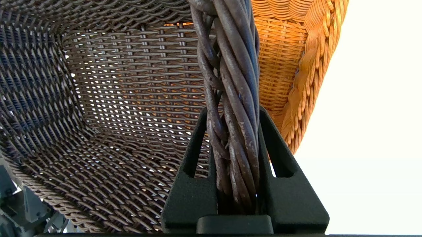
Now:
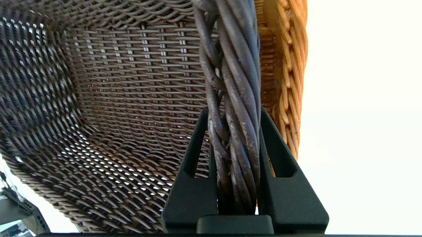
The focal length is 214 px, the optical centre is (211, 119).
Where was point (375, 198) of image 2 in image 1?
[343, 182]
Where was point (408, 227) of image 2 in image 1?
[362, 208]
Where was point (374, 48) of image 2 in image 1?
[372, 63]
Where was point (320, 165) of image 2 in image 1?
[309, 149]
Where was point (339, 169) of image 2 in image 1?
[322, 155]
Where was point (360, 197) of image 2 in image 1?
[333, 181]
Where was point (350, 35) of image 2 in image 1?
[357, 49]
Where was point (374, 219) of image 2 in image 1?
[339, 200]
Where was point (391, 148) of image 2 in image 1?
[365, 144]
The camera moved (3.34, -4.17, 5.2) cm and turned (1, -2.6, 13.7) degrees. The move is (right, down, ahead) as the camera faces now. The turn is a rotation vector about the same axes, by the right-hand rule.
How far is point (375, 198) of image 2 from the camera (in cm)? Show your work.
Same point in image 1: (343, 182)
Lens distortion: small
With the camera's turn undone = (343, 182) rotated by (-1, 2.6, -13.7) degrees = (369, 153)
Disparity in y = 153 - 198 = -45 px
Pixels from centre = 153 - 119 = 34 px
Depth = (focal length · move down - pixels from centre · move ahead) / disparity = (214 · (-4.17) - 34 · 5.2) / (-45) = (-892.38 - 176.8) / (-45) = -1069.18 / (-45) = 23.8 cm
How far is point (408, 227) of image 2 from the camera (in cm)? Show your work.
Same point in image 1: (362, 208)
Lens distortion: small
With the camera's turn undone = (362, 208) rotated by (-1, 2.6, -13.7) degrees = (396, 174)
Disparity in y = 174 - 227 = -53 px
Pixels from centre = 174 - 119 = 55 px
Depth = (focal length · move down - pixels from centre · move ahead) / disparity = (214 · (-4.17) - 55 · 5.2) / (-53) = (-892.38 - 286) / (-53) = -1178.38 / (-53) = 22.2 cm
